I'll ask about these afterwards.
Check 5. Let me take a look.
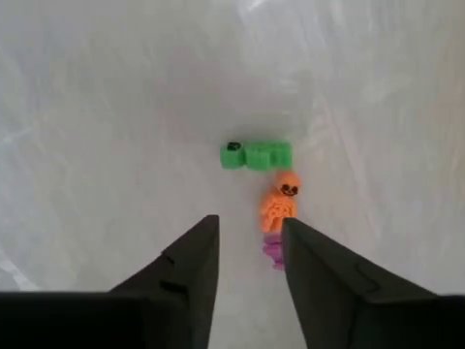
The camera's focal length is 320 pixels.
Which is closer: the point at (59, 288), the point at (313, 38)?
point at (313, 38)

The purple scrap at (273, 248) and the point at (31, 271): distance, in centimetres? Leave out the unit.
13.7

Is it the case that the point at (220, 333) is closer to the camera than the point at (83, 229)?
No.

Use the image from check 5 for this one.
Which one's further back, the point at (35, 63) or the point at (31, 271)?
point at (31, 271)

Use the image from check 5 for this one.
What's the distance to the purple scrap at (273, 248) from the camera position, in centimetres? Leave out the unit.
17.5

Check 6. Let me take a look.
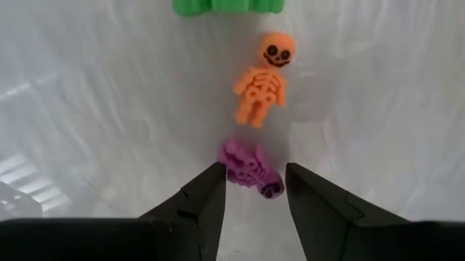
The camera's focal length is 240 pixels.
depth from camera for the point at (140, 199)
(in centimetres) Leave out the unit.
10.3

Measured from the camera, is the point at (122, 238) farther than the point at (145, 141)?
No.

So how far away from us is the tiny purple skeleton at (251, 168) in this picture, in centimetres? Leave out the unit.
9.8

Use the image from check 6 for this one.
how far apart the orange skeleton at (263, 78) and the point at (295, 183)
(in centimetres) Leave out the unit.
4.2

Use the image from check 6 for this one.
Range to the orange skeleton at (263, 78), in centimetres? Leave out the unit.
8.3

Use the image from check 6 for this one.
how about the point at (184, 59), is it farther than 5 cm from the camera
Yes.

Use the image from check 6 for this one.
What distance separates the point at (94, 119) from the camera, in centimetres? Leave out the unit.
8.7

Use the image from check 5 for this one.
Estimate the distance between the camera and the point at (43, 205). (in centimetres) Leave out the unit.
15.9

